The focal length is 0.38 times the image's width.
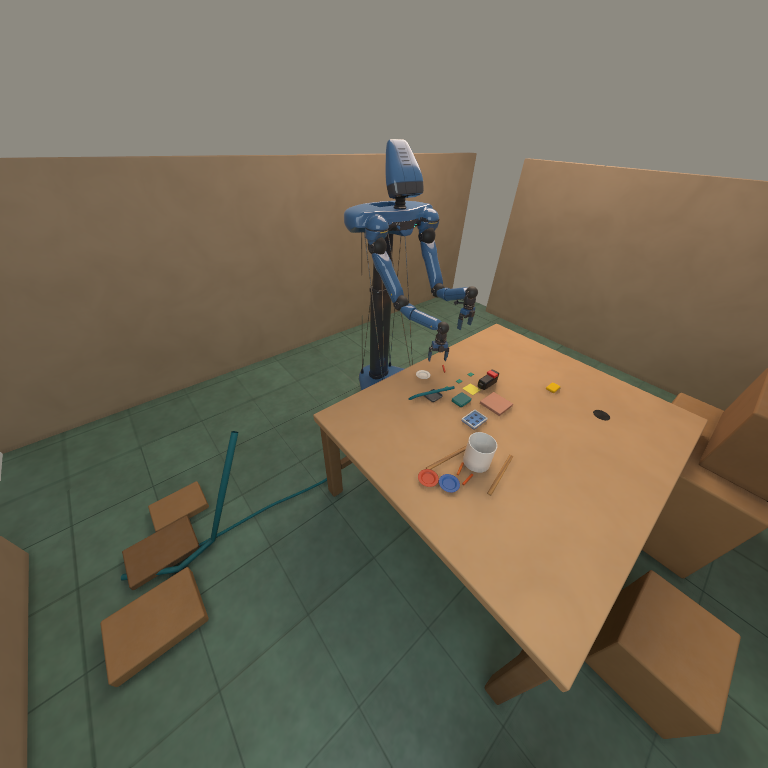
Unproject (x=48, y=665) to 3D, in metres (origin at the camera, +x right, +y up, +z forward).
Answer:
(-1.572, -1.319, 1.477)

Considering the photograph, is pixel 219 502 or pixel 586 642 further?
pixel 219 502

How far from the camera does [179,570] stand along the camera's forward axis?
1782 mm

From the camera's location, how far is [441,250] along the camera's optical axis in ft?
14.471

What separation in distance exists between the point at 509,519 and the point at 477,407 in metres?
0.684

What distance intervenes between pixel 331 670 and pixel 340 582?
373mm

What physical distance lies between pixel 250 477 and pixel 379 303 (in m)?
1.589

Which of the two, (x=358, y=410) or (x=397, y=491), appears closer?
(x=397, y=491)

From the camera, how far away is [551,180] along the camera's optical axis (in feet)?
10.861

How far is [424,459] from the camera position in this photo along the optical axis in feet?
5.086

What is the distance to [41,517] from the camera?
2014 millimetres

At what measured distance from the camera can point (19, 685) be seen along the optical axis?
1.384 meters

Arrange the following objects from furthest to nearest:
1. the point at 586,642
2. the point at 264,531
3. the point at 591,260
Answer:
the point at 591,260 → the point at 264,531 → the point at 586,642

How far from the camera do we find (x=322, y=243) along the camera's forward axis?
10.493ft

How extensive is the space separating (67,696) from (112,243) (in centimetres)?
253.4

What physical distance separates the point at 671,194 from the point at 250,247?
3649mm

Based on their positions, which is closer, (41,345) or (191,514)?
(191,514)

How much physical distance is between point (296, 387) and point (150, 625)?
195.0 centimetres

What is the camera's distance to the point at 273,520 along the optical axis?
6.733 ft

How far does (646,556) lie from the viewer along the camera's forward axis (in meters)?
1.958

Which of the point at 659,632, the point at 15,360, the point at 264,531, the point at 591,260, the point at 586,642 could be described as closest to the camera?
the point at 586,642

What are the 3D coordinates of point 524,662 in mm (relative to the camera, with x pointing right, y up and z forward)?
(487, -965, 1093)

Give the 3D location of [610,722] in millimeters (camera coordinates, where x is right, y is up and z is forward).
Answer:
(1004, -1500, 1397)
